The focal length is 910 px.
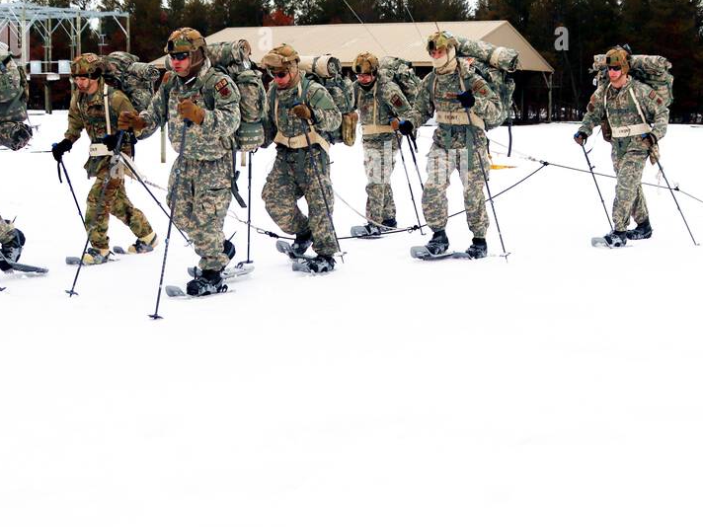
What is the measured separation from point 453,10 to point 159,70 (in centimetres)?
5016

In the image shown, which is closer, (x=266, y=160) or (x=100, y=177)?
(x=100, y=177)

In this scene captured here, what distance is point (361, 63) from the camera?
977cm

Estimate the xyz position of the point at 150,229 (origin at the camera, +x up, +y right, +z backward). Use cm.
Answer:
(34, -194, -895)

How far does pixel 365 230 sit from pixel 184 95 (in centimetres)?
363

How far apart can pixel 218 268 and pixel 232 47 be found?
1.85 metres

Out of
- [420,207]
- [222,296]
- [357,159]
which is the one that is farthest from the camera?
[357,159]

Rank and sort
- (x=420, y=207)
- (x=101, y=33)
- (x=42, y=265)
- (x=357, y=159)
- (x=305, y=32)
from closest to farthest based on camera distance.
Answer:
(x=42, y=265), (x=420, y=207), (x=357, y=159), (x=305, y=32), (x=101, y=33)

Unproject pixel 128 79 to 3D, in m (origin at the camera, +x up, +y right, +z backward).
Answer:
(1.71, -2.06, -8.50)

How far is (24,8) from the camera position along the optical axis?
29384 millimetres

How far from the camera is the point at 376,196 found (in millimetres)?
10829

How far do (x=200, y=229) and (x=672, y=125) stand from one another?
35.2m

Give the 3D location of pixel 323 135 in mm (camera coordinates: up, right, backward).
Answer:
(1186, -258, -8385)

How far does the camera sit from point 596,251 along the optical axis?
9.04m

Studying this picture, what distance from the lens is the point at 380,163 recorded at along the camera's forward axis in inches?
422

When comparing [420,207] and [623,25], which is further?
[623,25]

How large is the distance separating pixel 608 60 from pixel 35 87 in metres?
48.8

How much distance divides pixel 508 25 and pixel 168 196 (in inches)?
1385

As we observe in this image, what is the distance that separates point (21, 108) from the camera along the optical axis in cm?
811

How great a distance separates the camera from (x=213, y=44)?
7463 millimetres

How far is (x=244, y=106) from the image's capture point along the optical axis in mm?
7501

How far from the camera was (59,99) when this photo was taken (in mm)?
51206

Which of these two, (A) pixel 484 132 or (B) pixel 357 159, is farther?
(B) pixel 357 159
